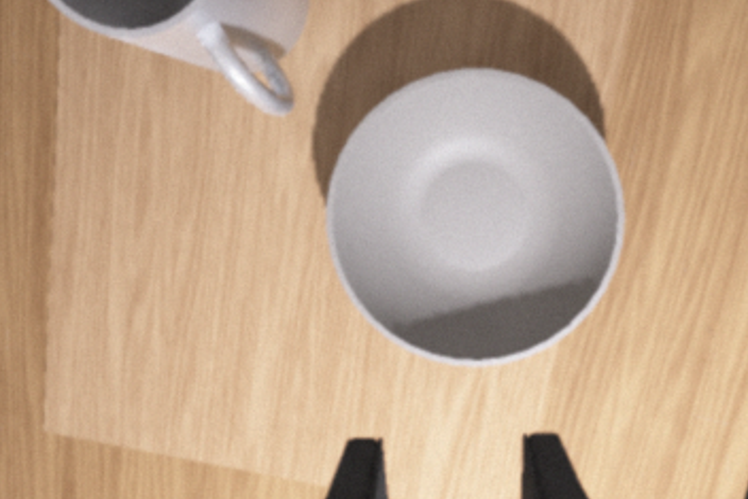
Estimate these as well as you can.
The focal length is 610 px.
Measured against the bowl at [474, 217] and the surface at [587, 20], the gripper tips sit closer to the bowl at [474, 217].
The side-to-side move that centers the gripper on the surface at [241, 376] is 12 cm to the left.
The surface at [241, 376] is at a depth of 37 cm.
